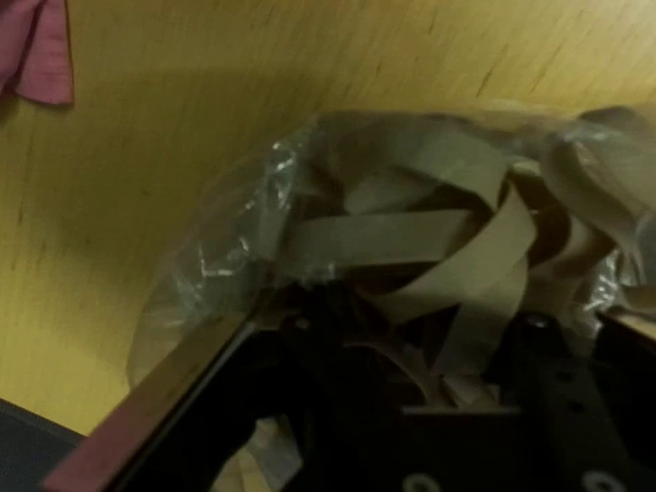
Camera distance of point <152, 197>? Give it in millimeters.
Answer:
It's 277 millimeters away.
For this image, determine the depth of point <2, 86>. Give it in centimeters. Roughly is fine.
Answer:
Approximately 25 centimeters.
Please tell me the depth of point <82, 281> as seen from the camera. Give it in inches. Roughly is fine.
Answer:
Depth: 12 inches.
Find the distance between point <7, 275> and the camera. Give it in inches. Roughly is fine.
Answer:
I'd estimate 12 inches.
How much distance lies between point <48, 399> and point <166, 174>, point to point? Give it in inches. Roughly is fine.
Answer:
Estimated: 8 inches.
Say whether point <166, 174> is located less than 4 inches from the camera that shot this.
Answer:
no
